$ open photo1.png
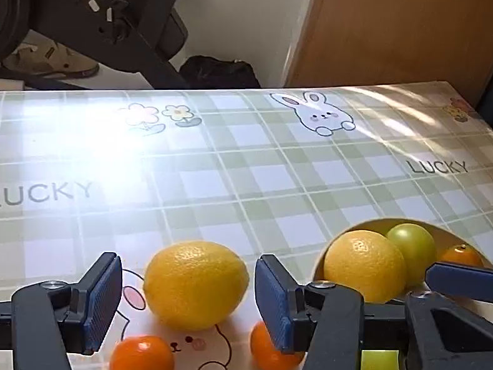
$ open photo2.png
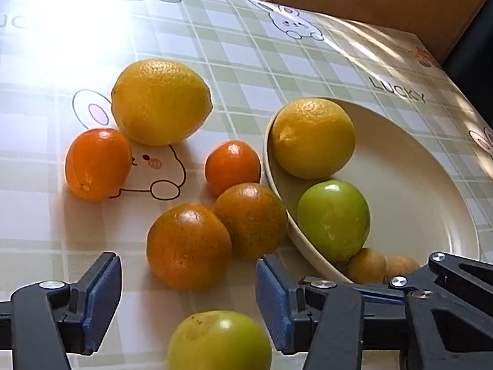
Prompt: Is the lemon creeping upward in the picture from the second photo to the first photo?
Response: no

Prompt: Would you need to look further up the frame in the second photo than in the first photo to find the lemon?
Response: yes

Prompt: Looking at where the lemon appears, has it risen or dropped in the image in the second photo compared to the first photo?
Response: risen

